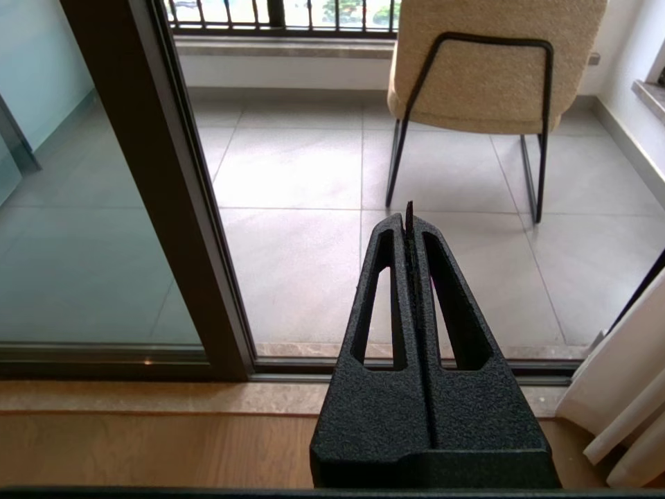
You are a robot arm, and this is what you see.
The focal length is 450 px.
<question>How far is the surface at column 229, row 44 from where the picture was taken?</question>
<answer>2.21 meters</answer>
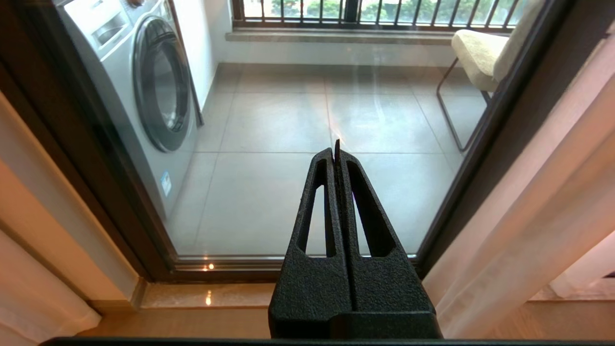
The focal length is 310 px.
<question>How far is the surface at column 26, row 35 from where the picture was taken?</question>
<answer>0.48 meters</answer>
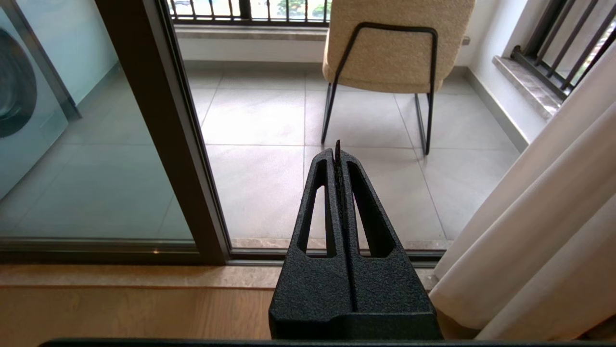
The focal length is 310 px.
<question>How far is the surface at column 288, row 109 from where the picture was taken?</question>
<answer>2.03 meters</answer>
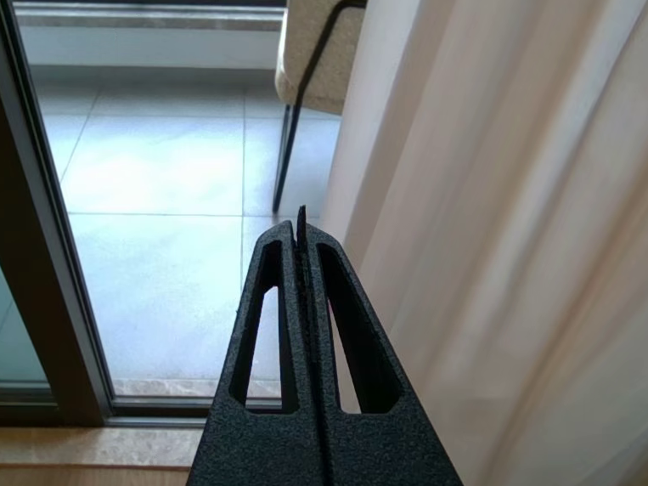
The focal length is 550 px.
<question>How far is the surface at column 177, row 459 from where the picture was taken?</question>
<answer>1.07 meters</answer>
